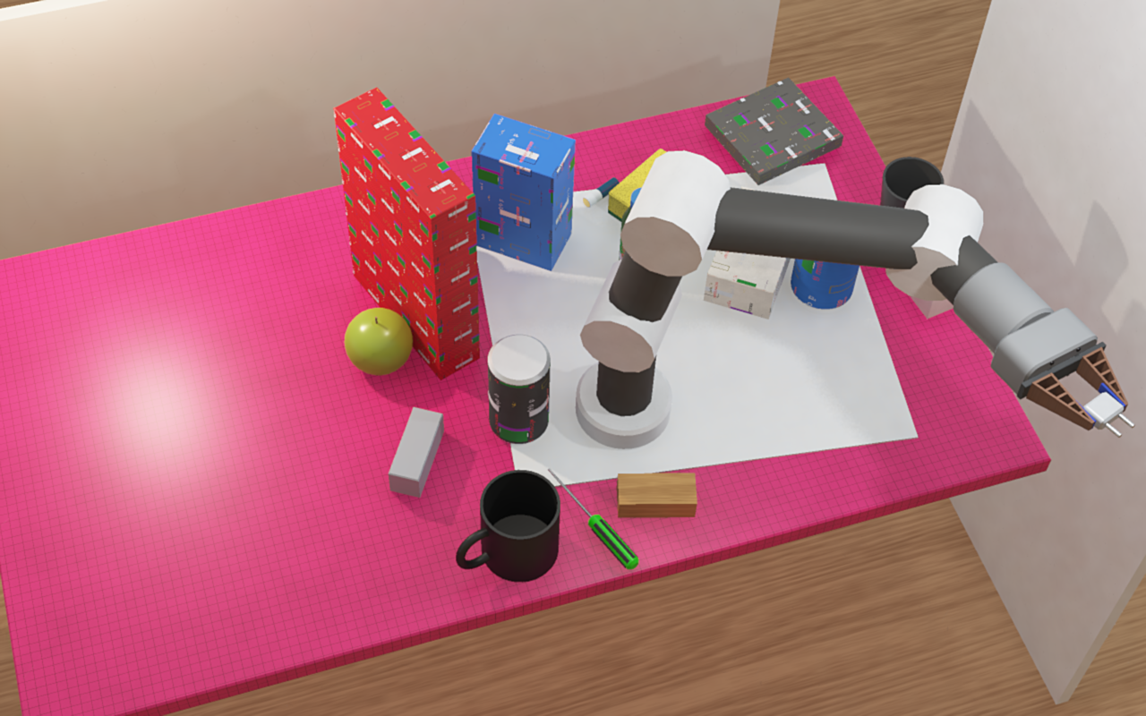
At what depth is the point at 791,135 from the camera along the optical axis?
7.140 feet

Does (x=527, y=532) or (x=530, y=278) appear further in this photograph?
(x=530, y=278)

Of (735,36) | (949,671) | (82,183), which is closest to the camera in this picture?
(82,183)

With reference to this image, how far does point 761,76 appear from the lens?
2542mm

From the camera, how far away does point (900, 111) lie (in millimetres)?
3290

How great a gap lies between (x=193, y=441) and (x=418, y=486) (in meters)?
0.260

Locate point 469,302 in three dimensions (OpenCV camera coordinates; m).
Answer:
(-0.112, -0.060, 1.899)

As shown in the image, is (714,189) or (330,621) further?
(330,621)

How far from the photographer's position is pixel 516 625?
2.648 m

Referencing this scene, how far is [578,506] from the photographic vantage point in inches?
74.24

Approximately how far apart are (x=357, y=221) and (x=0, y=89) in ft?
1.685

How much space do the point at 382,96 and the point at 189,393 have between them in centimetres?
40.5

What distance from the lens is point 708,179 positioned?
1.642 metres

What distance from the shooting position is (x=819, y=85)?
2261 millimetres

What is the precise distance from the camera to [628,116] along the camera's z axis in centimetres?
252.1

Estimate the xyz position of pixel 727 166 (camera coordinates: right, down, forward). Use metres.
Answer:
(0.191, -0.238, 2.176)

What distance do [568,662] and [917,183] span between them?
3.094ft
